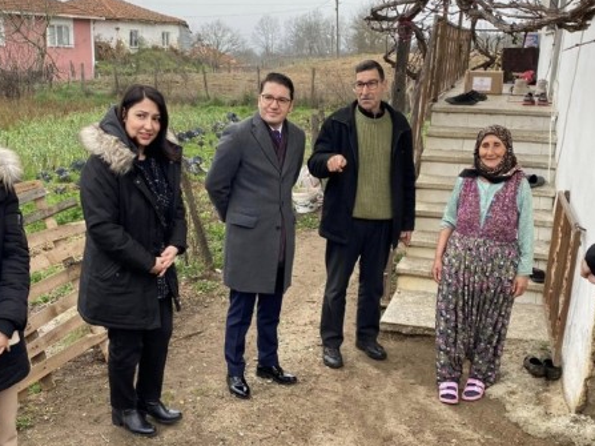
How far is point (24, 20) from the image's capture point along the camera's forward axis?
2415 centimetres

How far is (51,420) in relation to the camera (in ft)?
11.2

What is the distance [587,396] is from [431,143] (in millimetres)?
3371

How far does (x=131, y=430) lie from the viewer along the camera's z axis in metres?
3.20

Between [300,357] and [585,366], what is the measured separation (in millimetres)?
1752

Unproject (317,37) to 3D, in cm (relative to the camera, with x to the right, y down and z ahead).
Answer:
(159, -1487, 4990)

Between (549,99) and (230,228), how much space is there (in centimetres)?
521

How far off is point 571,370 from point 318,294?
238 cm

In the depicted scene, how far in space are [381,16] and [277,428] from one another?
2835 mm

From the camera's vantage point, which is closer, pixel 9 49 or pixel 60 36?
pixel 9 49

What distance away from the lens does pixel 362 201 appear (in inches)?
149

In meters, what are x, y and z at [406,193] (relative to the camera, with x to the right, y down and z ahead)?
(0.69, -0.18, 3.91)

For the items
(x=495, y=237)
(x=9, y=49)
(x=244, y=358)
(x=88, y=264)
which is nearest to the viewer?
(x=88, y=264)

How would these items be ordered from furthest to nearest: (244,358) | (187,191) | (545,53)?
(545,53) → (187,191) → (244,358)

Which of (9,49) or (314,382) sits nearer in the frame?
(314,382)

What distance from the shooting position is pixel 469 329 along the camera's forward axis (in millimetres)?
3607

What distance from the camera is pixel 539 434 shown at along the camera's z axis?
3278 millimetres

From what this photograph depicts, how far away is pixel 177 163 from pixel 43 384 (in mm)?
1763

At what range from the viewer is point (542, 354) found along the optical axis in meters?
4.12

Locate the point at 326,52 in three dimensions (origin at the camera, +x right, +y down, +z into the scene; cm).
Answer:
(224, -1309, 4772)

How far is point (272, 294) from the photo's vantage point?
354cm

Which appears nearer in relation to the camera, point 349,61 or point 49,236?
point 49,236

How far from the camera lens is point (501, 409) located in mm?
3529
